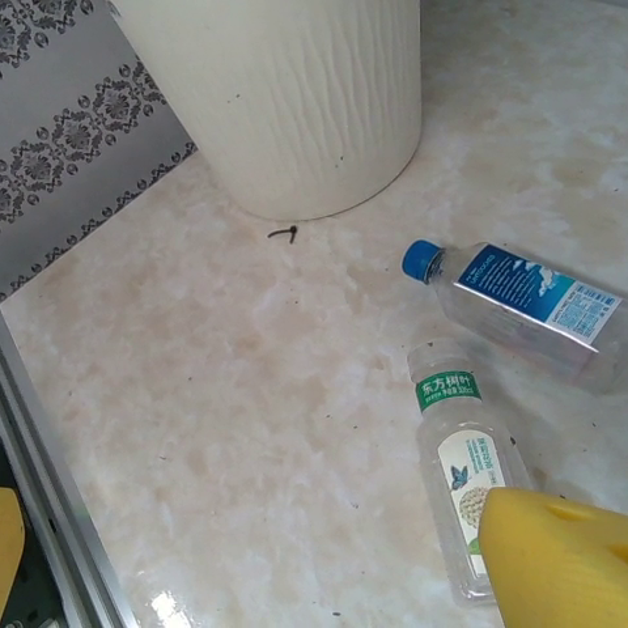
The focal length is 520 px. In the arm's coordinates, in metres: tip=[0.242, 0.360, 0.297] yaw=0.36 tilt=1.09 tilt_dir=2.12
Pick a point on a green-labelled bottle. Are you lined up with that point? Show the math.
Green-labelled bottle: at (458, 484)
Spot straight below the gripper: (407, 623)
Gap right in the picture ≈ 0.045 m
Gap up in the picture ≈ 0.063 m
Picture right, in the arm's axes = (cos(yaw), sin(yaw)) = (cos(0.36), sin(0.36)) = (0.936, 0.352)
Picture up, in the arm's axes = (-sin(yaw), cos(yaw)) = (-0.352, 0.936)
Move = gap right × picture right + gap up × picture up = 0.045 × (0.936, 0.352) + 0.063 × (-0.352, 0.936) = (0.020, 0.075) m
Target = tip + move = (0.242, 0.360) + (0.020, 0.075) = (0.262, 0.435) m
Length of the move = √(0.020² + 0.075²) = 0.078 m
Lined up (within 0.02 m)? 0.078 ≥ 0.02, so no
